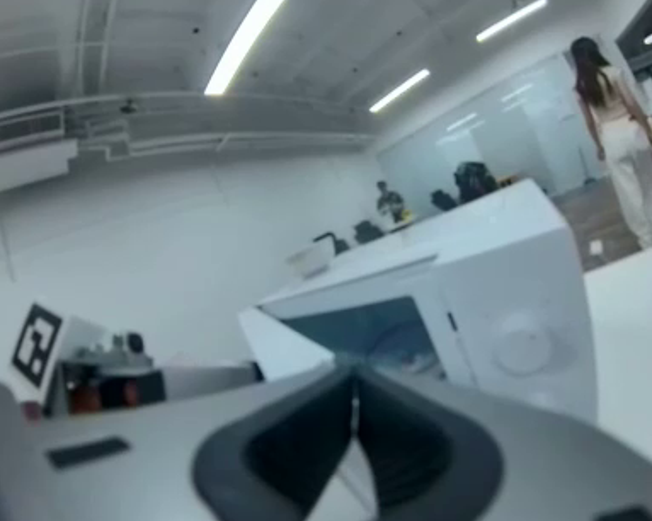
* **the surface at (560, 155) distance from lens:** 10 feet
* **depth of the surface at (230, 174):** 11 feet
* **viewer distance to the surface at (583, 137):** 9 feet
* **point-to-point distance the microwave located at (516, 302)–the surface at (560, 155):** 17 feet
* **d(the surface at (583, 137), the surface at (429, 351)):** 17 feet
